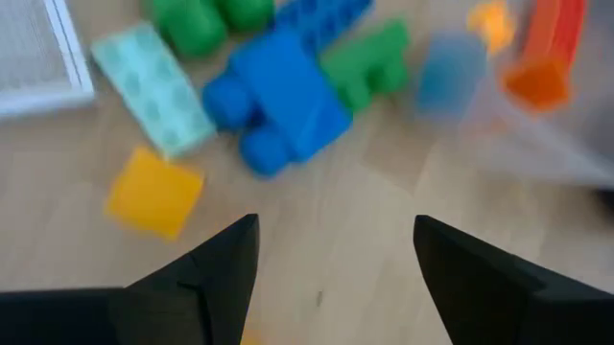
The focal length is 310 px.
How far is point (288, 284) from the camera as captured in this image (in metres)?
0.183

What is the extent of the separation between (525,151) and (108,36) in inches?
11.80

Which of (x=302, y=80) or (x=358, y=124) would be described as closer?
(x=302, y=80)

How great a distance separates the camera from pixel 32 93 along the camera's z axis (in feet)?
0.429

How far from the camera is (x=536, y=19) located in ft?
0.799

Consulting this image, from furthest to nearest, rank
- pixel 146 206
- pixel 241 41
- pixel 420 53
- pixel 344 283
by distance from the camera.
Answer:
pixel 420 53 → pixel 344 283 → pixel 241 41 → pixel 146 206

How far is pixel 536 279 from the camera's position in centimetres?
6.3

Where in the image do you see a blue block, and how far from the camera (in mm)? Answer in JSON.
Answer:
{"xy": [279, 105], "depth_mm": 150}

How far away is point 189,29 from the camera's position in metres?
0.145

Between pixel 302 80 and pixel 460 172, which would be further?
pixel 460 172

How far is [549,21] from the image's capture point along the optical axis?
0.234 metres

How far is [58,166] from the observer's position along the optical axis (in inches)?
5.75

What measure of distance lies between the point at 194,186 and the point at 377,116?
128mm

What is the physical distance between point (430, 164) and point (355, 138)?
0.062 meters

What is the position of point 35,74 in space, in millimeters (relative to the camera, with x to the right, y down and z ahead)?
(-116, -43, 131)

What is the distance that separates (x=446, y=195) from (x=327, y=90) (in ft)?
0.415

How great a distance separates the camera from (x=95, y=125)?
152 mm

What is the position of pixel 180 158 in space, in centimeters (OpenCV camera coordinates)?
(-6.8, -0.9, 16.5)
